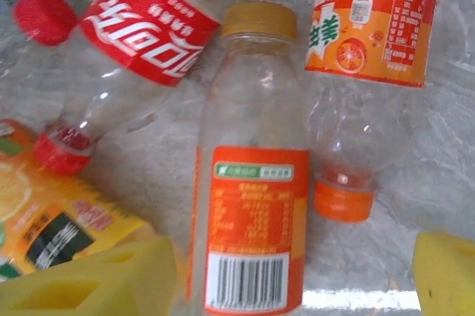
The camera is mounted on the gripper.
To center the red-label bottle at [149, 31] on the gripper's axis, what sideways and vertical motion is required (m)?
Left: 0.069 m, up: 0.024 m.

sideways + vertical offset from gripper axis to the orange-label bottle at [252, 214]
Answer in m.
Left: 0.017 m, down: 0.045 m.

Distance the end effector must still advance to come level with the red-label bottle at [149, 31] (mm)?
119 mm.

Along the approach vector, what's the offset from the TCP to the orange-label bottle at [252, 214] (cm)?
6.6 cm.

